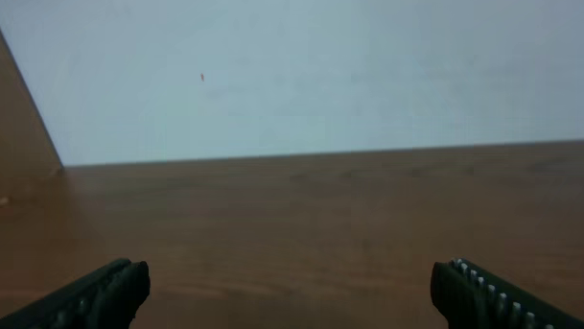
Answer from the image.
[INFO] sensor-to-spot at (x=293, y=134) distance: 24.5 inches
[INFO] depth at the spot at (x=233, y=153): 25.4 inches
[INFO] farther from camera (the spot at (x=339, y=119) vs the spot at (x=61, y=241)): the spot at (x=339, y=119)
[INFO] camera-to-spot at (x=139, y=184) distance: 22.5 inches
